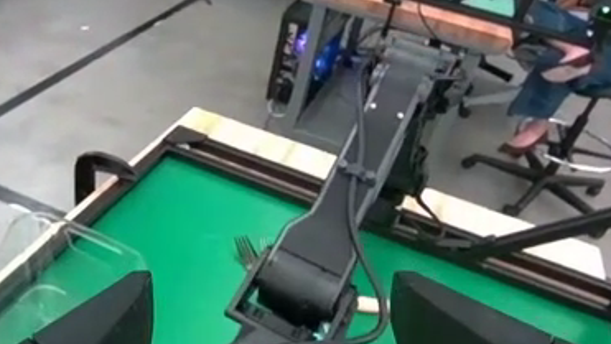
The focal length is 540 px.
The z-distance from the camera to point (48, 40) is 2.98 metres.
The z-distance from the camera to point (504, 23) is 2.02 metres.
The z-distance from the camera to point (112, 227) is 0.72 metres.
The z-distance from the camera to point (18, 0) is 3.34 metres.
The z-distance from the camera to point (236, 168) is 0.89 metres.
